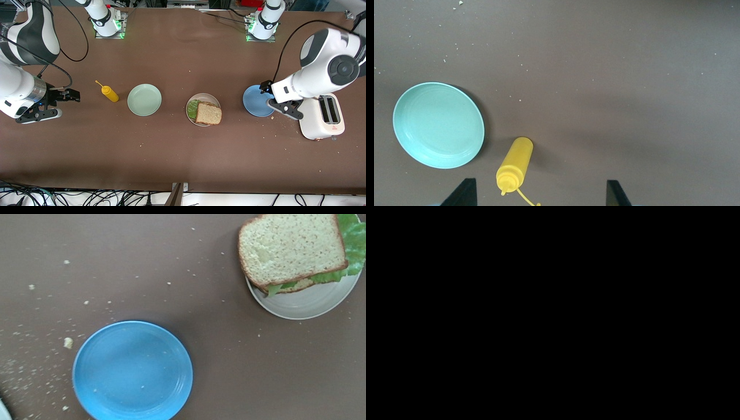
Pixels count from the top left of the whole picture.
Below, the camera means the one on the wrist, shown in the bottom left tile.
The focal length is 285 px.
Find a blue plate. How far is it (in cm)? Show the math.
Location: (132, 374)
Endpoints: (71, 375), (192, 375)
Apparent size = 192 - 71 = 121 px
Real size ~ 20.0 cm
Distance from the camera = focal length * real size / apparent size = 285 * 20.0 / 121 = 47.1 cm
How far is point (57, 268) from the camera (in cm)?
44.3
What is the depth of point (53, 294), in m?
0.452
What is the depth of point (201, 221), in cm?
44.3
